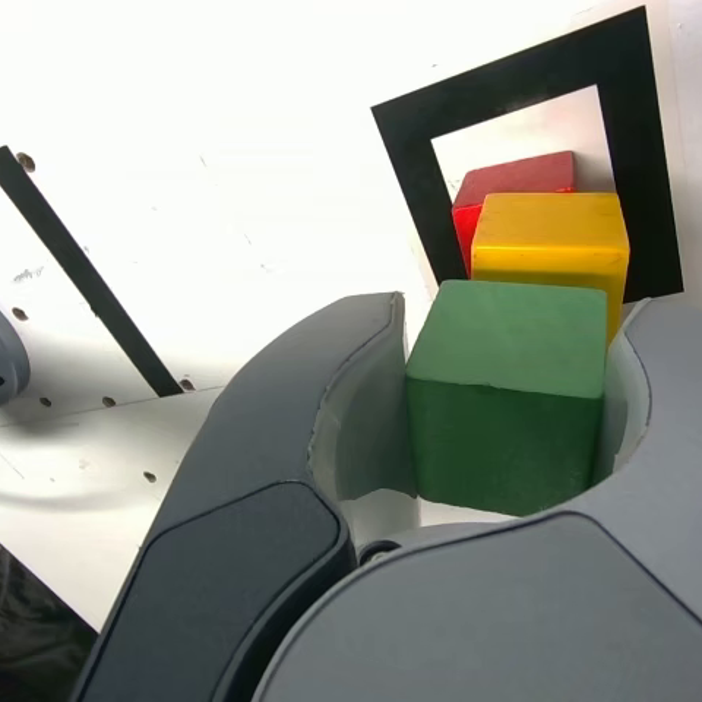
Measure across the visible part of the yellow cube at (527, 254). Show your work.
Physical span ≈ 3.9 cm
Edges: (473, 247), (627, 269)
Apparent span = √((627 - 473)² + (269 - 247)²) = 156 px
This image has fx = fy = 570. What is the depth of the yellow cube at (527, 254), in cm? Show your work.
Depth = focal length · physical span / apparent span = 570 · 3.9 / 156 = 14.2 cm
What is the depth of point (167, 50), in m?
0.220
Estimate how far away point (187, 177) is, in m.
0.250
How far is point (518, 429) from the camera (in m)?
0.109
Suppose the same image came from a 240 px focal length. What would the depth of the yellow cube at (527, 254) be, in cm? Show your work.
Depth = focal length · physical span / apparent span = 240 · 3.9 / 156 = 6.0 cm
